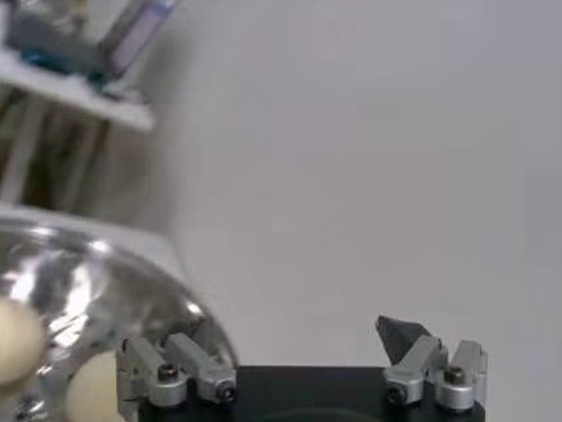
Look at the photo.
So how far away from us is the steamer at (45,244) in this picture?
40.2 centimeters
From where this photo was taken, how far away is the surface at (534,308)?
37.3 centimeters
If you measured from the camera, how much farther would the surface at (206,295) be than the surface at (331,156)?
16.4 centimeters
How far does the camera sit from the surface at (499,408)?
37.7 centimeters
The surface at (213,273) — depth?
81.3 centimeters
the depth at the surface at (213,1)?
111.9 centimeters
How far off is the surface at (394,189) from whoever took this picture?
53.5 centimeters
